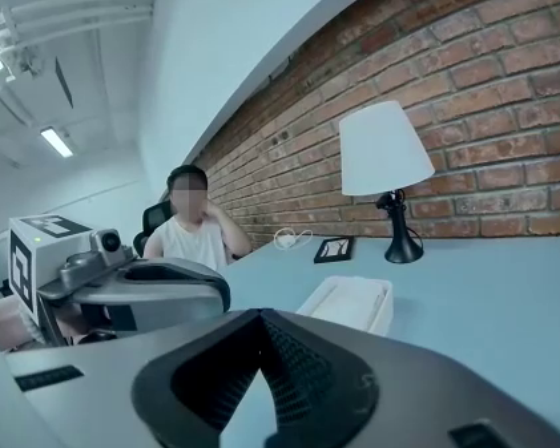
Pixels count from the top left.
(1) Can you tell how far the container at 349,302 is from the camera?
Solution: 33 cm
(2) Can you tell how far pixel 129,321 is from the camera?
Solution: 10 cm
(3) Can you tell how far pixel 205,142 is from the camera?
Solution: 124 cm
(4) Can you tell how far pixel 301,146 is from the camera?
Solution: 75 cm
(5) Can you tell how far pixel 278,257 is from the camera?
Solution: 76 cm
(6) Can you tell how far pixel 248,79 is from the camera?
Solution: 63 cm
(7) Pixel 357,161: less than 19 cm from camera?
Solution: No
